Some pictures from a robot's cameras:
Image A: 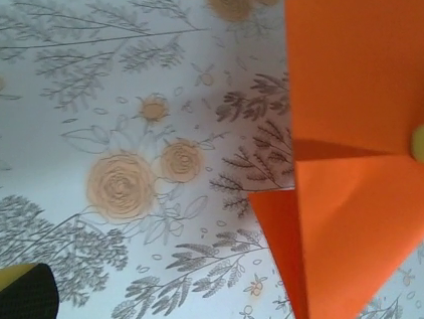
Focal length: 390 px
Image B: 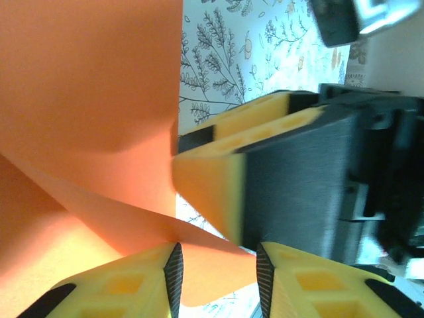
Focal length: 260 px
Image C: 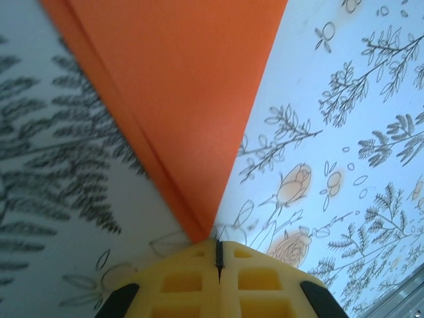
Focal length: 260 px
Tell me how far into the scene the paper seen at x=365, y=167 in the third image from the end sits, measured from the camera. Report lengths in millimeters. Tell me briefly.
182 mm or so.
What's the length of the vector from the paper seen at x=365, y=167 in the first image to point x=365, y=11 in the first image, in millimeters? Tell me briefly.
About 83 mm.
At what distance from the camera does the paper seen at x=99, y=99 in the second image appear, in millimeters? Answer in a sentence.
That's 101 mm.
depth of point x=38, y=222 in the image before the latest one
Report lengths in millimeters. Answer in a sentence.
I'd say 91 mm.
